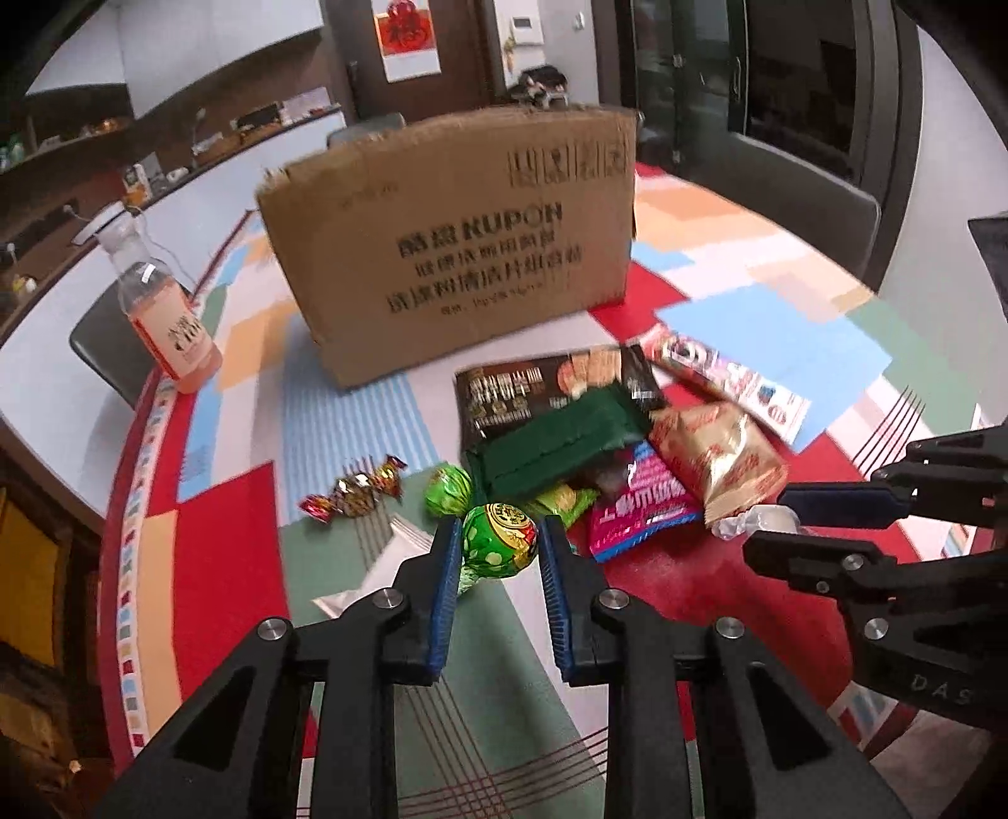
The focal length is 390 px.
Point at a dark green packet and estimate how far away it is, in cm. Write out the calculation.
Pixel: (512, 467)
Edge pixels: (473, 487), (637, 406)
Span in pixels = √((637 − 473)² + (487 − 406)²) = 183 px
Physical span ≈ 8.7 cm
Depth = focal length × physical span / span in pixels = 390 × 8.7 / 183 = 18.5 cm
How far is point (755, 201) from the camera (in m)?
0.493
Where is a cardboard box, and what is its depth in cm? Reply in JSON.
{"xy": [435, 237], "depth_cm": 19.9}
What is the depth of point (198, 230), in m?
1.318
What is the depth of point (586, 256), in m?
0.246
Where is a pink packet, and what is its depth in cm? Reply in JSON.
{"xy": [652, 501], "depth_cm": 15.8}
